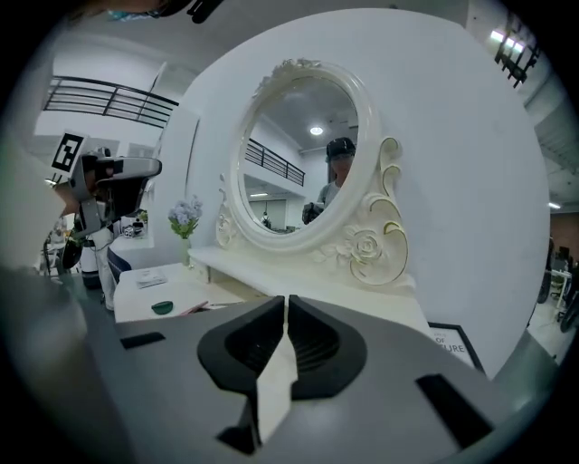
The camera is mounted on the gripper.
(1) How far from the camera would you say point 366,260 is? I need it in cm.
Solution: 24.4
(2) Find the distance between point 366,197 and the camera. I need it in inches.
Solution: 9.8
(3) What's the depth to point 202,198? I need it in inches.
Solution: 28.4
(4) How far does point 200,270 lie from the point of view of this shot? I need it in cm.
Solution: 41.5
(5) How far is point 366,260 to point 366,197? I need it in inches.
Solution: 4.9
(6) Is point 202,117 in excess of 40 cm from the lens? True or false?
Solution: True.
